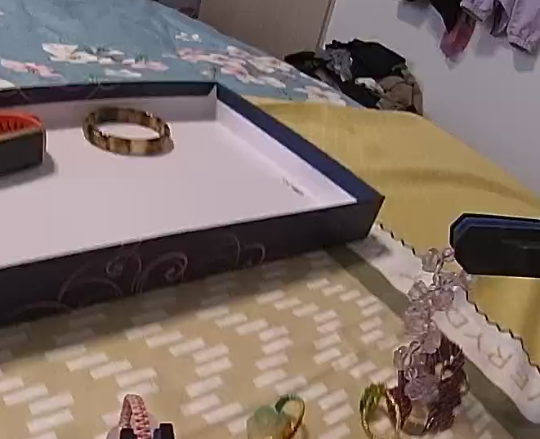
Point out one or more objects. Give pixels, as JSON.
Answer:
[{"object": "pink braided bracelet", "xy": [135, 420]}]

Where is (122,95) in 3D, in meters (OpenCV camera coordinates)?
(-0.105, -0.096, 0.361)

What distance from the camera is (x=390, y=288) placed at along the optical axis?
28.7cm

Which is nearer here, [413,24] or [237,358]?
[237,358]

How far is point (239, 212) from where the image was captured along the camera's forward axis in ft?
0.991

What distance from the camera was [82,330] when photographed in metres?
0.187

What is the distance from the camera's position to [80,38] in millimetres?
925

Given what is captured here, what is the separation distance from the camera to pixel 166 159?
1.085ft

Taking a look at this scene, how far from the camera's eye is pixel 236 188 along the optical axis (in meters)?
0.325

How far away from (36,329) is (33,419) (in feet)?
0.144

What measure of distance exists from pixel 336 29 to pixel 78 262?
6.923 feet

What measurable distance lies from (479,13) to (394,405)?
1619 mm

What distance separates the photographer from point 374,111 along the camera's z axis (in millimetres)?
605

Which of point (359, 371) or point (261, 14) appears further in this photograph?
point (261, 14)

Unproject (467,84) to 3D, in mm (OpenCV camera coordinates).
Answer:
(733, -502, 1691)

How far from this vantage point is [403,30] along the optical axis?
6.032 ft

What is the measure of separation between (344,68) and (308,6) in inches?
22.11

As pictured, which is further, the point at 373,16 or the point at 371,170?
the point at 373,16
